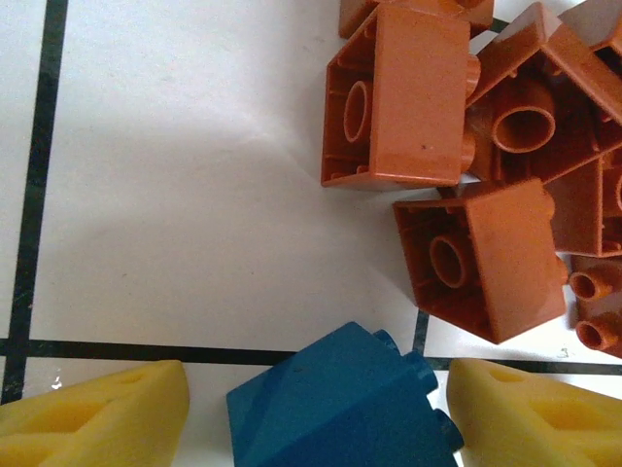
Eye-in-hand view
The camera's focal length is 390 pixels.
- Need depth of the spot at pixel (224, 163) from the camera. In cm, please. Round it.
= 9
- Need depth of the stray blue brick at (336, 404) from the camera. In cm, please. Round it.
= 8
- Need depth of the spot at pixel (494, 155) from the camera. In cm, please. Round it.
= 10
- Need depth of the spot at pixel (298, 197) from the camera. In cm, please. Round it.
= 10
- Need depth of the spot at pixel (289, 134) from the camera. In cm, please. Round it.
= 10
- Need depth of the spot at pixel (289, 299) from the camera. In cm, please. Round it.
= 10
